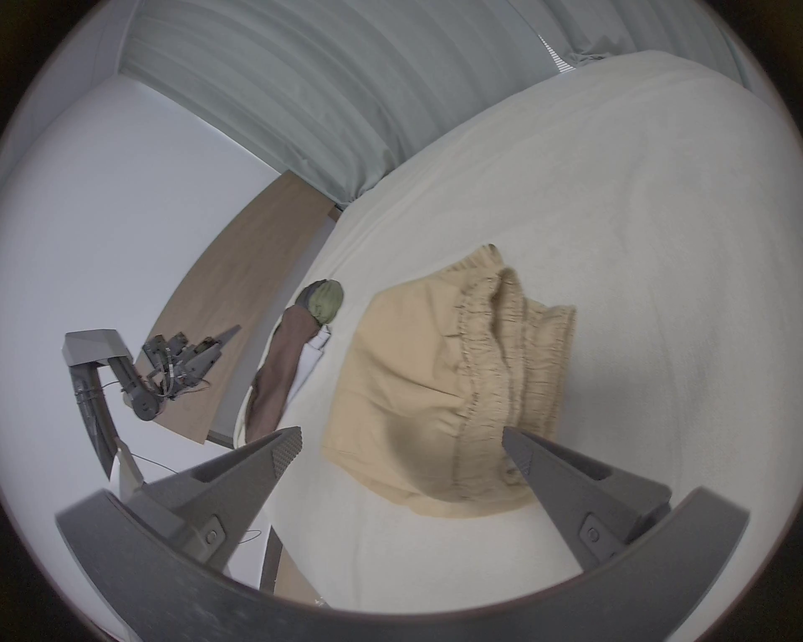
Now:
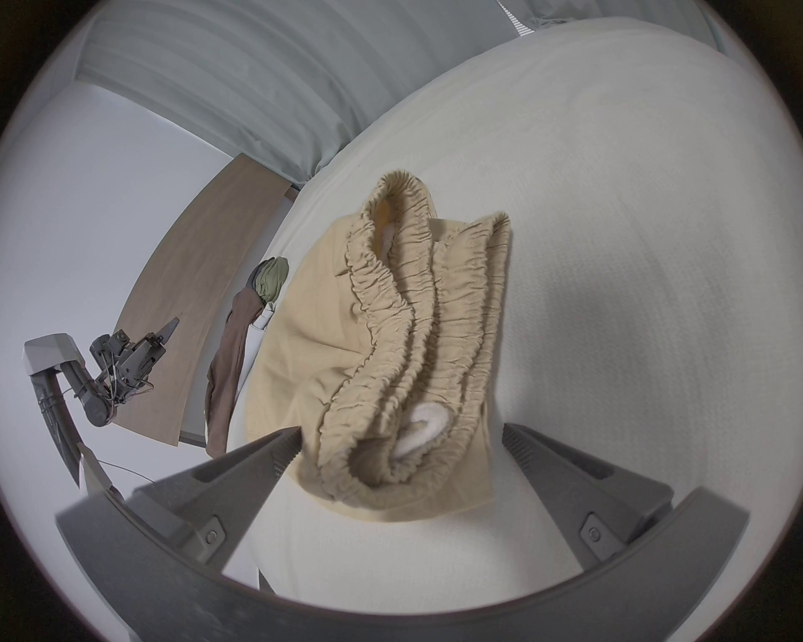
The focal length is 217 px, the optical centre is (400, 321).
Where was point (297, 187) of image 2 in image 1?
[340, 207]
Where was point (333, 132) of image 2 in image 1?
[379, 158]
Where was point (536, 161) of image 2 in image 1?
[594, 253]
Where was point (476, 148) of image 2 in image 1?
[542, 223]
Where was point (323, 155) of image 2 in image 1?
[367, 179]
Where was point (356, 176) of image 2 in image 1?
[413, 215]
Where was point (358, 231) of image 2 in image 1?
[477, 313]
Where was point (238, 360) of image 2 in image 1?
[291, 374]
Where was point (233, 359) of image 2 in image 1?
[285, 372]
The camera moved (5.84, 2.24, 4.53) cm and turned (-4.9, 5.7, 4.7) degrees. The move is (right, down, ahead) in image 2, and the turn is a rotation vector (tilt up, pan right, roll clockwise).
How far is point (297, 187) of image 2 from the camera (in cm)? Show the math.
Match in image 1: (340, 207)
Lens distortion: too large to triangulate
Estimated depth ≈ 115.4 cm
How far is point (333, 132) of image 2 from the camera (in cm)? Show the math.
Match in image 1: (379, 158)
Lens distortion: too large to triangulate
Estimated depth ≈ 86.0 cm
